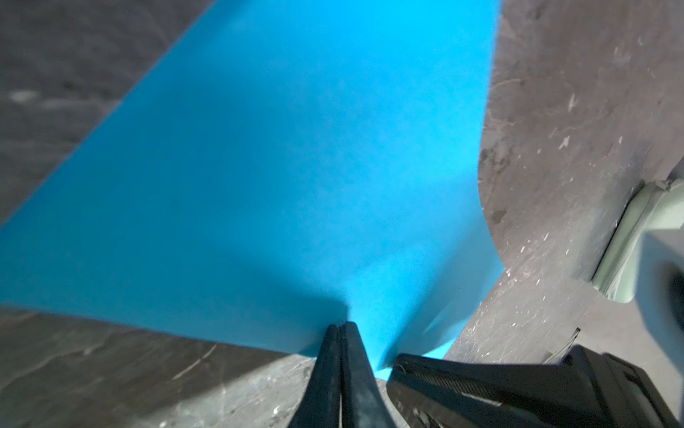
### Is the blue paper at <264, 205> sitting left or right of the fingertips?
left

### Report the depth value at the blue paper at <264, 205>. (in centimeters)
6.4

